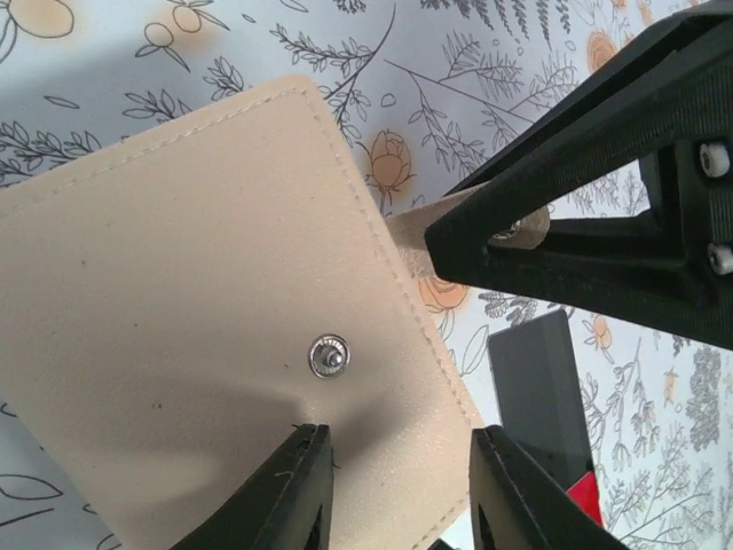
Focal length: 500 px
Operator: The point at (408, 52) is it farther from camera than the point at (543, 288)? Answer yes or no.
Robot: Yes.
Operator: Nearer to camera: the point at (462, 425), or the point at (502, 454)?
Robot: The point at (502, 454).
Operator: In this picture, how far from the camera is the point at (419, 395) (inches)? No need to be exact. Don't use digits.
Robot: Four inches.
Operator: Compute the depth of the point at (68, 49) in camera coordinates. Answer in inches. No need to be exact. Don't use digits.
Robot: Four inches.
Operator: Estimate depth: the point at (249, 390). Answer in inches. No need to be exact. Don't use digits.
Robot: Four inches.
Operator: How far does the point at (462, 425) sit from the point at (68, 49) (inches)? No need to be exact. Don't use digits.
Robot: Five inches.
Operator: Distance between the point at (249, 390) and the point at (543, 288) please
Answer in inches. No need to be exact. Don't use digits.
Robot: Three inches.
